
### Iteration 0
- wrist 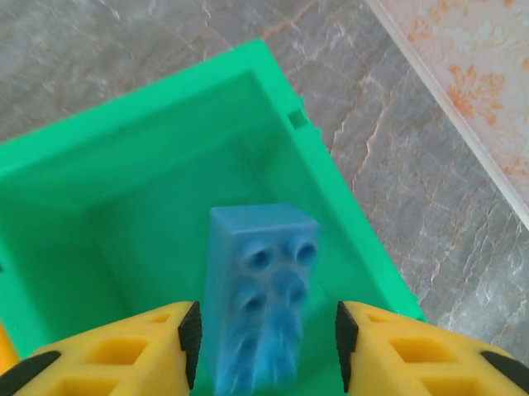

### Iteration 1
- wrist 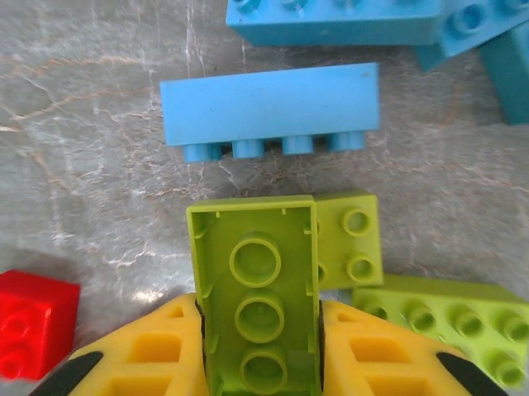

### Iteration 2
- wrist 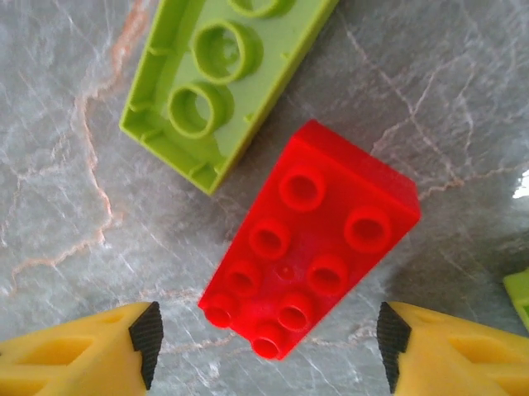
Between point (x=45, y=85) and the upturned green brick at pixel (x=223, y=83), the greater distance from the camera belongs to point (x=45, y=85).
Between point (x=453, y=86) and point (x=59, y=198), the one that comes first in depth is point (x=453, y=86).
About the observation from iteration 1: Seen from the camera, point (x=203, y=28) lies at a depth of 122 millimetres.
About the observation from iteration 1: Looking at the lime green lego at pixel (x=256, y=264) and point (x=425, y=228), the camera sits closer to the lime green lego at pixel (x=256, y=264).
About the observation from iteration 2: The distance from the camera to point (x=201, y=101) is 84 millimetres.
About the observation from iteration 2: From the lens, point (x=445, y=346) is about 65 millimetres away.
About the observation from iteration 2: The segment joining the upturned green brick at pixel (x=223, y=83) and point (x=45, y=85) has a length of 74 millimetres.
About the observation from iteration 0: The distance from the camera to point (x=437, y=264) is 206 millimetres.
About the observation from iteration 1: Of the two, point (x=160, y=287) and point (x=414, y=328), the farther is point (x=160, y=287).
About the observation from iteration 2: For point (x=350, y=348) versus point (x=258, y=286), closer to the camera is point (x=258, y=286).
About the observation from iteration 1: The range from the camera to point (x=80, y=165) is 130 millimetres.
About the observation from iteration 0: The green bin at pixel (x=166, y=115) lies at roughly 121 millimetres from the camera.
